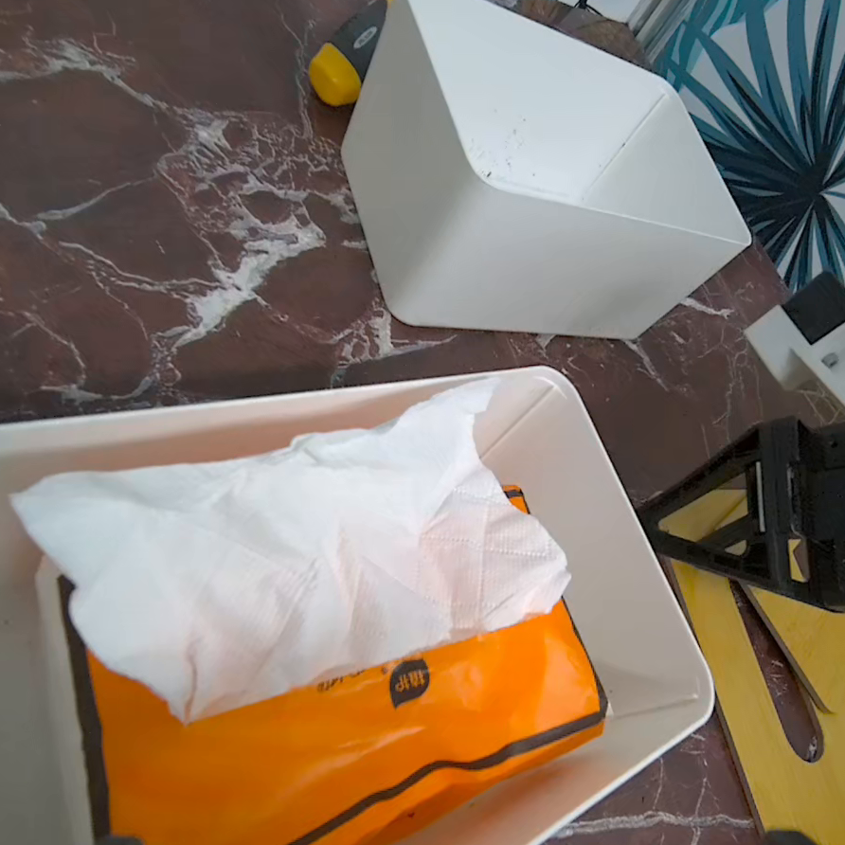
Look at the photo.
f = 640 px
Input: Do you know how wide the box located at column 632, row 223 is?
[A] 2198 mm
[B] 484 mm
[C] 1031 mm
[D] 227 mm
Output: D
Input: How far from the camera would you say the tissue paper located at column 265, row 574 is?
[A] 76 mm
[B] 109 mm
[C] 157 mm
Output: C
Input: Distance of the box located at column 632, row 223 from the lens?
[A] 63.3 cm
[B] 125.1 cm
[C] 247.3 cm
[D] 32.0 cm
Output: D
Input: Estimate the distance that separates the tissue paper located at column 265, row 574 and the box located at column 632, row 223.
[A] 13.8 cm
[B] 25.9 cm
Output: B
